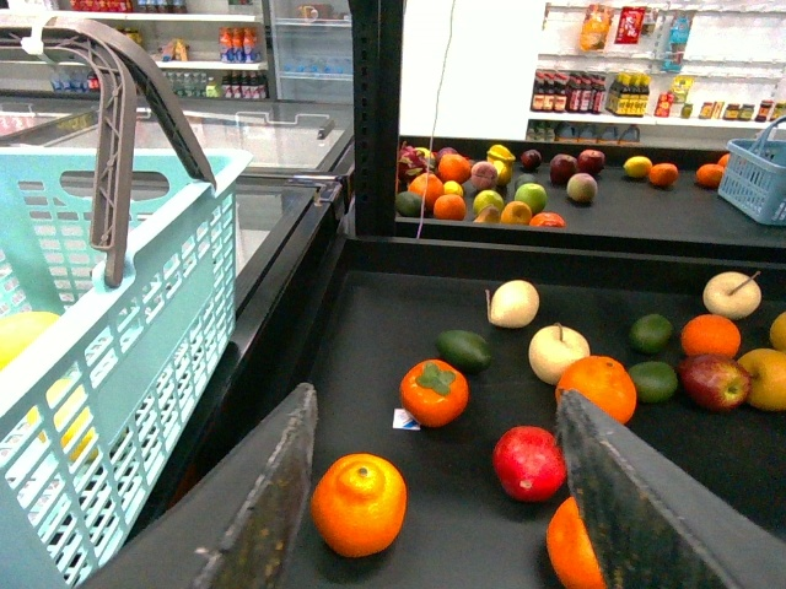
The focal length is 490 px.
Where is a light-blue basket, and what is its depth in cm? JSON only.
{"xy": [112, 356], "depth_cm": 27.5}
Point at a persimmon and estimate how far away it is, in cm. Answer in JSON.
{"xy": [432, 393], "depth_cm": 60.4}
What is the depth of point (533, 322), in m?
0.834
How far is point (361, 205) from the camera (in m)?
0.945
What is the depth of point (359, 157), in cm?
89.4
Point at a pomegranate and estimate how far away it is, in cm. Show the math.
Pixel: (528, 461)
Edges: (511, 428), (547, 499)
Span in pixels = √((547 - 511)² + (499 - 428)²) = 80 px
True span ≈ 8.0 cm
Depth = focal length × true span / span in pixels = 490 × 8.0 / 80 = 49.0 cm
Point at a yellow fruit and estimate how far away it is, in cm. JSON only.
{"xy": [780, 329], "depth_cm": 75.2}
